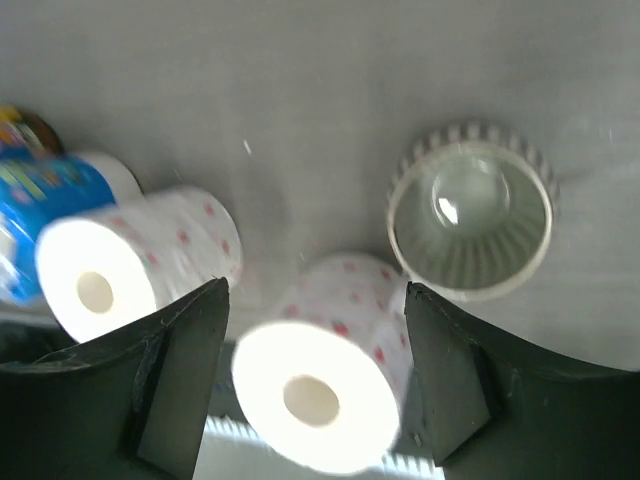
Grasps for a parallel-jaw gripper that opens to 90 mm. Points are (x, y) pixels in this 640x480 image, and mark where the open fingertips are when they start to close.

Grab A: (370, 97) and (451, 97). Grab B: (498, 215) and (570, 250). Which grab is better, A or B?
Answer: B

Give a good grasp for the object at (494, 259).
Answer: [[479, 190], [557, 123]]

